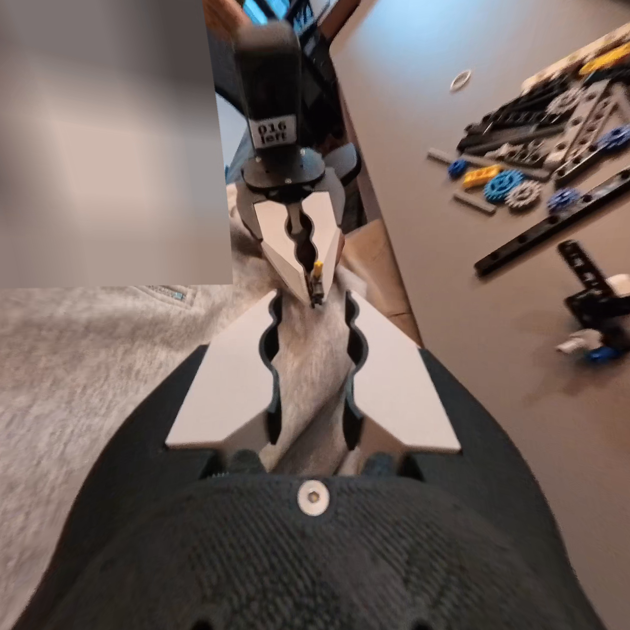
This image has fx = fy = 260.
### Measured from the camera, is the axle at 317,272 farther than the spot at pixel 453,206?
No

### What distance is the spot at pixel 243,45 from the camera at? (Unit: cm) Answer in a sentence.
The z-distance from the camera to the spot at pixel 243,45 is 16.2 cm.

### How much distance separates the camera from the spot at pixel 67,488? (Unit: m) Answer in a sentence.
From the lens, the spot at pixel 67,488 is about 0.112 m away.

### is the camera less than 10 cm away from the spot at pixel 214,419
Yes

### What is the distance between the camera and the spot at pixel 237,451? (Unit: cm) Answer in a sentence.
From the viewpoint of this photo, the spot at pixel 237,451 is 6.5 cm away.

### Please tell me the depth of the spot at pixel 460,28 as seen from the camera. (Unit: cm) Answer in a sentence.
Looking through the camera, the spot at pixel 460,28 is about 27.6 cm away.

